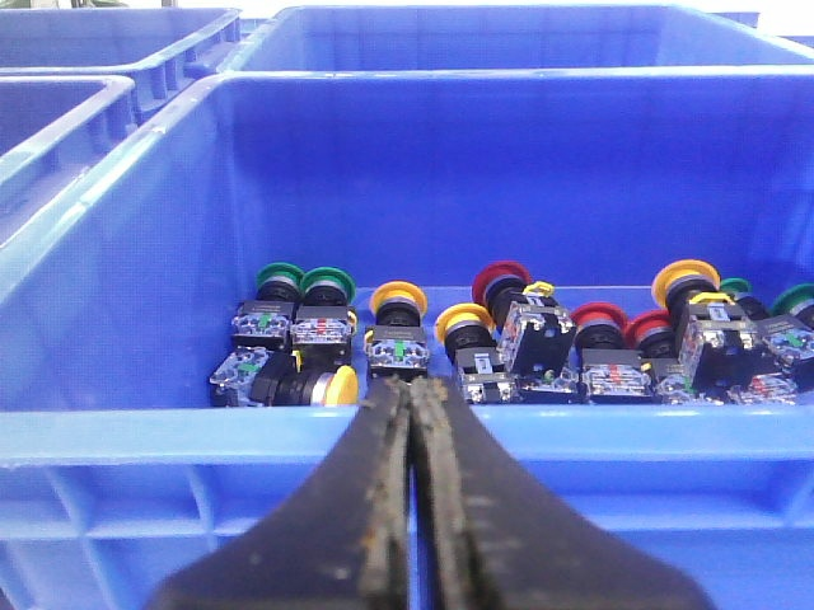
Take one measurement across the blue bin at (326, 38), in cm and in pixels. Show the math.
Physical span ≈ 41.6 cm
Edge pixels: (248, 39), (766, 36)
Span in pixels = √((766 − 248)² + (39 − 36)²) = 518 px
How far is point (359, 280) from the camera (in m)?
0.465
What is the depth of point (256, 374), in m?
0.344
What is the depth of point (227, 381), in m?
0.338
